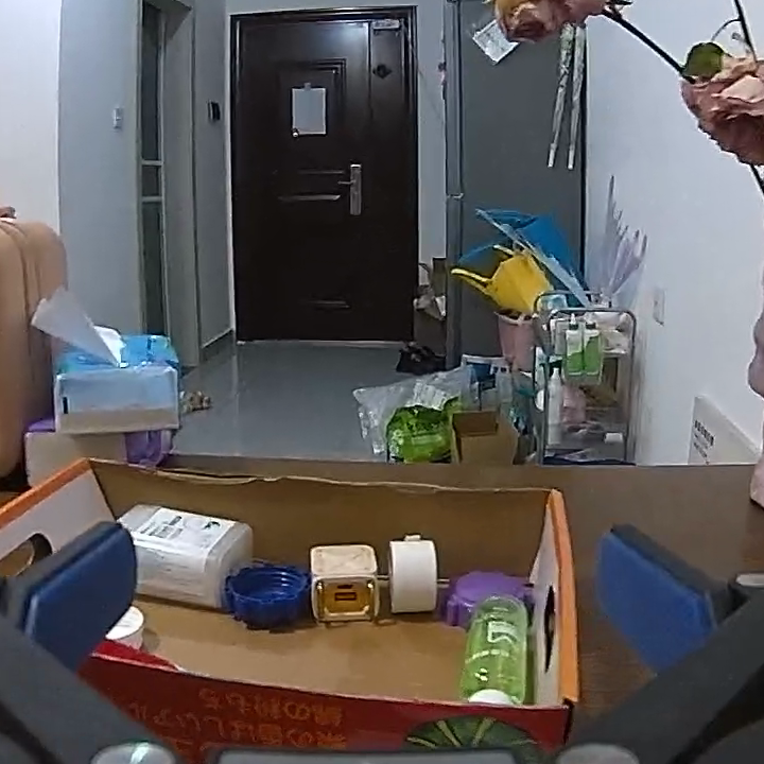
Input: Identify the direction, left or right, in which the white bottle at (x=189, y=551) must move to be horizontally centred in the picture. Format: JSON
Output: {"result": "right"}
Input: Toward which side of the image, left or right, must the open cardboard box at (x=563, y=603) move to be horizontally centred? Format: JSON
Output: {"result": "left"}
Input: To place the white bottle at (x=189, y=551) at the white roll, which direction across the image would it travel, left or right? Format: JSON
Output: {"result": "right"}
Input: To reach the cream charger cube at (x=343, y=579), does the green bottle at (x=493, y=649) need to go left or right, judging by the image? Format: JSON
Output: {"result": "left"}
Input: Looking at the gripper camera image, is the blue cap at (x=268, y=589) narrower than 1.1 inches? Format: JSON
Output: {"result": false}
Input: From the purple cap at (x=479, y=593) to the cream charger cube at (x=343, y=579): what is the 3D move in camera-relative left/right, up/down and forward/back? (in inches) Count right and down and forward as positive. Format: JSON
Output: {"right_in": -3.1, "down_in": -0.4, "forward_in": 0.1}
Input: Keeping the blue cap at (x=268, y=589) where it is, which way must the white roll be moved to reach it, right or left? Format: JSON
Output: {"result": "left"}
